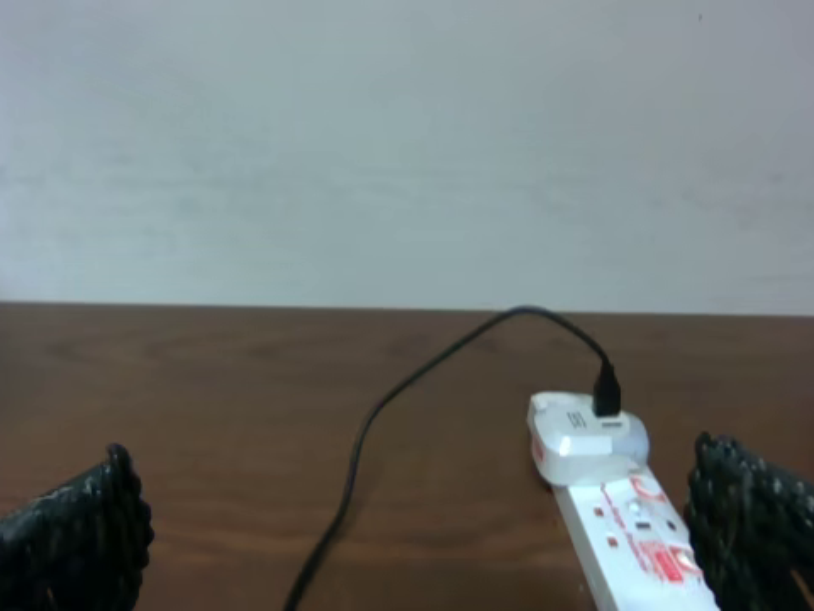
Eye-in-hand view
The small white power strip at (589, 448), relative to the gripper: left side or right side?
right
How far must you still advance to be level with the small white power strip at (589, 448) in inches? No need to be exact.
roughly 8 inches
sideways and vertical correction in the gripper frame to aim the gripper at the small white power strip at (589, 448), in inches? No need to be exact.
right: 4 inches, down: 6 inches
